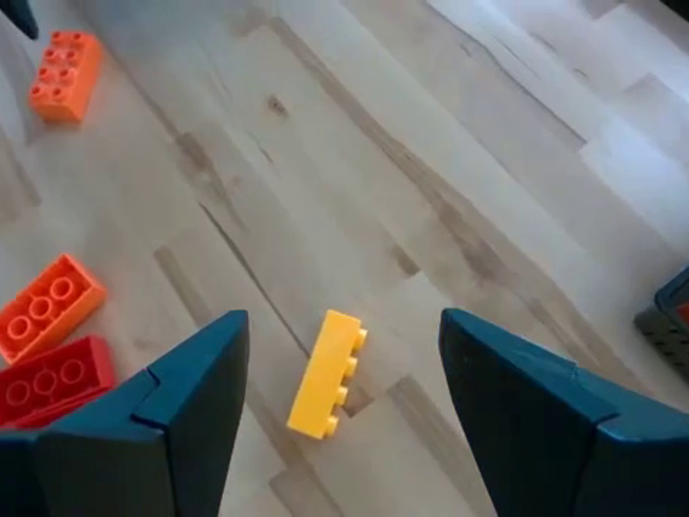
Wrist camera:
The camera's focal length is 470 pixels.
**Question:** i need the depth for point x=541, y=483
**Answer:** About 7.5 cm

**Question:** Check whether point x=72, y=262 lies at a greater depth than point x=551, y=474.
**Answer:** Yes

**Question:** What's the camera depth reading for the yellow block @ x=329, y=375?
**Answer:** About 24.4 cm

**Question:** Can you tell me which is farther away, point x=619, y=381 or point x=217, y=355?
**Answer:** Point x=619, y=381

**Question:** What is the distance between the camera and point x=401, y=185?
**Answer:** About 31.1 cm

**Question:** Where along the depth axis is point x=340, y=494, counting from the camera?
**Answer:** About 25.3 cm

